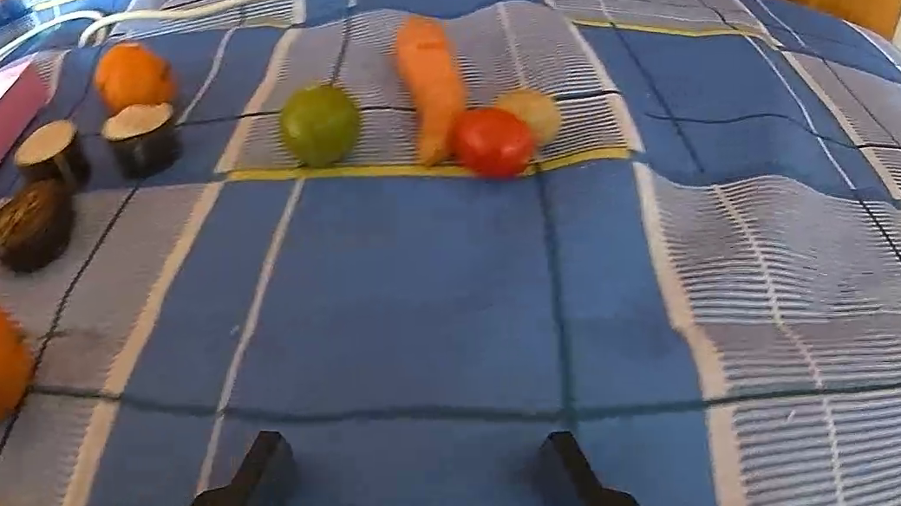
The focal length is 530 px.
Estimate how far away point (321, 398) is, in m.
0.139
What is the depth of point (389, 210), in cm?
18.8
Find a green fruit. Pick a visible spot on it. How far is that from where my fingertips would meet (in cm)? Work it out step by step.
Where the fingertips would meet: at (417, 444), depth ≈ 12.9 cm
Green fruit: at (320, 126), depth ≈ 19.5 cm
Forward = object depth − fingertip depth = 19.5 − 12.9 = 6.6 cm
Right of the fingertips ≈ -3.6 cm
Down from the fingertips ≈ -10.2 cm
Straight-line distance = √(forward² + right² + down²) = √(6.6² + (-3.6)² + (-10.2)²) = 12.7 cm
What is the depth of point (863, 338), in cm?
13.5
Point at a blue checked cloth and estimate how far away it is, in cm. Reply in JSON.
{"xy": [426, 293], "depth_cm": 16.2}
